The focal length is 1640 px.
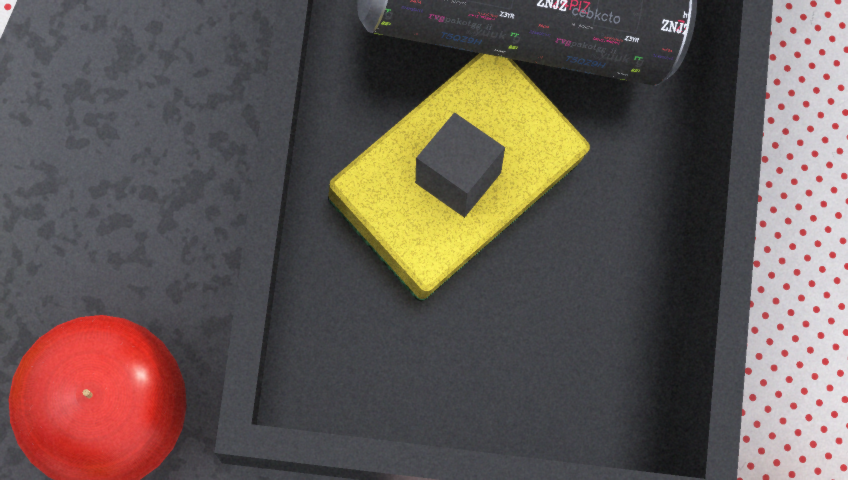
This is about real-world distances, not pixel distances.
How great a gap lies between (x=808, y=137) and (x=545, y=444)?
0.185 m

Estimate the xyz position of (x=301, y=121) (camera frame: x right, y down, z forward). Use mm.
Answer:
(-54, -52, 719)

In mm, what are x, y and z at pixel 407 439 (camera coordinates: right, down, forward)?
(-7, 85, 697)

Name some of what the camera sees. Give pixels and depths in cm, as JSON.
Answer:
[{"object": "block", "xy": [459, 164], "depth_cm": 65.8}]

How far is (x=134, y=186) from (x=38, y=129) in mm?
49

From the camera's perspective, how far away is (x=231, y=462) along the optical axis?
67.4 cm

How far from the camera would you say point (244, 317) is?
628 mm

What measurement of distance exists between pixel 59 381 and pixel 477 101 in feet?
0.683

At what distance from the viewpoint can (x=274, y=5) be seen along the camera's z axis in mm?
731

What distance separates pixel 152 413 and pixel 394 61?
195 mm

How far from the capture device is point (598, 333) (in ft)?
2.336

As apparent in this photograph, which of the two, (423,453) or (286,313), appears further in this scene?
(286,313)

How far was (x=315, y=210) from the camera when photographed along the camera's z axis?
712 mm

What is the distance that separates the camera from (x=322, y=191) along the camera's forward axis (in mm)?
714

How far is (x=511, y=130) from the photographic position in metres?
0.693

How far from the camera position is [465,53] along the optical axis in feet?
2.397

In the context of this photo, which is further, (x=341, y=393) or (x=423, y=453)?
(x=341, y=393)
